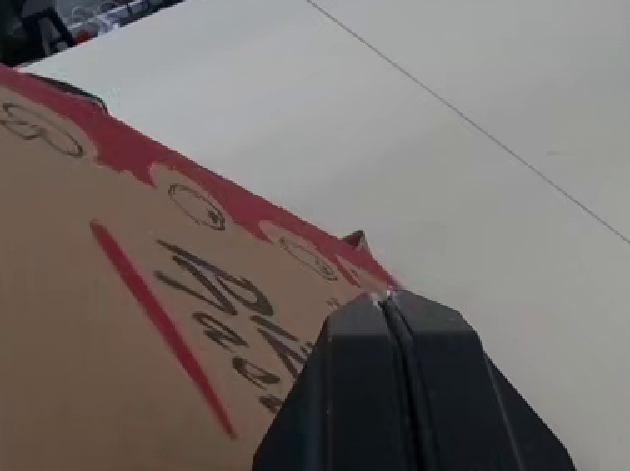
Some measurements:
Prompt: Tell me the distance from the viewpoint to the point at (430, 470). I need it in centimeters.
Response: About 6.0 cm

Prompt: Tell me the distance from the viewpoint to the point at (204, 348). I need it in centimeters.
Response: About 11.6 cm

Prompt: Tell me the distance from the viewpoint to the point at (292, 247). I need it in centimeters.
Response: About 22.8 cm

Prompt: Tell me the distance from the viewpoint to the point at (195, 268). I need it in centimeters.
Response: About 14.8 cm

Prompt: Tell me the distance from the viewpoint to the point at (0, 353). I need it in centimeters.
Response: About 8.5 cm

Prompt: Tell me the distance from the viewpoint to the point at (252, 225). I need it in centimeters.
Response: About 21.2 cm

